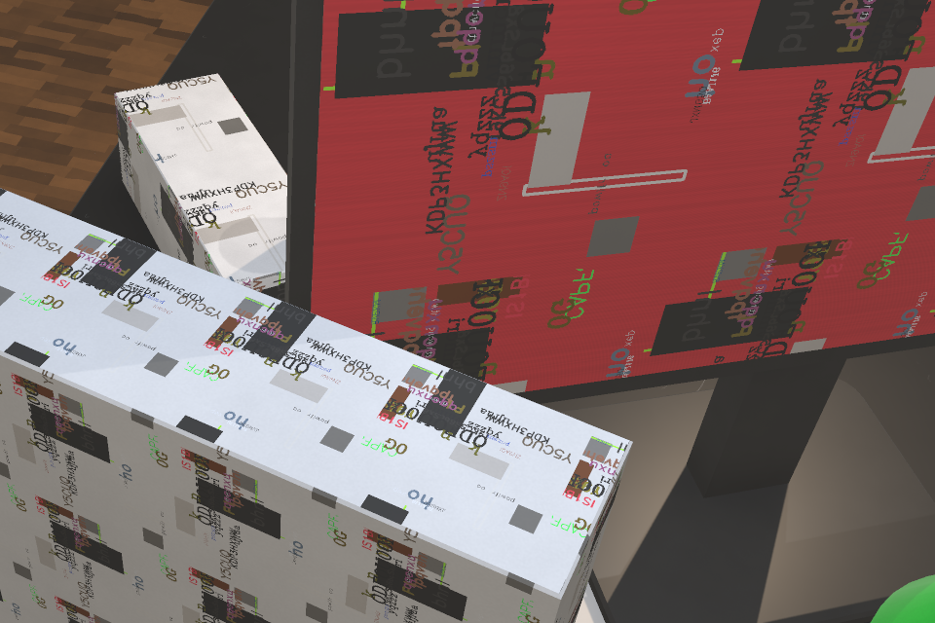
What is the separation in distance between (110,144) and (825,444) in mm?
1868

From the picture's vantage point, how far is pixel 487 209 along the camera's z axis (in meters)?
0.49

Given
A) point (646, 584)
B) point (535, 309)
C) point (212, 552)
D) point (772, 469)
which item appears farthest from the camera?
point (772, 469)

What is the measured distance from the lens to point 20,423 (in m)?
0.33

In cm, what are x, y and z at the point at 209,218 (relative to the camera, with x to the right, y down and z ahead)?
(-15.2, -5.5, 73.9)

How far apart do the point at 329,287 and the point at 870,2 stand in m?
0.24

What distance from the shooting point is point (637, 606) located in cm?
65.3

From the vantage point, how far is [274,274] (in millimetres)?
712

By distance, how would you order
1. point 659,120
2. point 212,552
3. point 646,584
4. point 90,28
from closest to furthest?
point 212,552 → point 659,120 → point 646,584 → point 90,28

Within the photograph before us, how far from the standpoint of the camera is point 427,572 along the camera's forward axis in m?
0.30

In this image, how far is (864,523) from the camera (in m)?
0.71

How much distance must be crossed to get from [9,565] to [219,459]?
0.12 m

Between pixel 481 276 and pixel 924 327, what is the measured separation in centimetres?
25.8

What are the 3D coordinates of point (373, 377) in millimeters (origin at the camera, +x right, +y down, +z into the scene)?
(-24, 17, 325)

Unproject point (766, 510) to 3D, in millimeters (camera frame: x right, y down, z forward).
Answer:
(170, 113, 710)

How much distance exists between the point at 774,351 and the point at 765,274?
0.06 meters

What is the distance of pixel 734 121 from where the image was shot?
498 mm

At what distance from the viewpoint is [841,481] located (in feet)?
2.40

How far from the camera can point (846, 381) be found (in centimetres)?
81.0

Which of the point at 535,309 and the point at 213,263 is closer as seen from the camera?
the point at 535,309

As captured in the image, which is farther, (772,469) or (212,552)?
(772,469)

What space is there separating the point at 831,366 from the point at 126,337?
434mm

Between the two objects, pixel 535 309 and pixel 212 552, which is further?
pixel 535 309
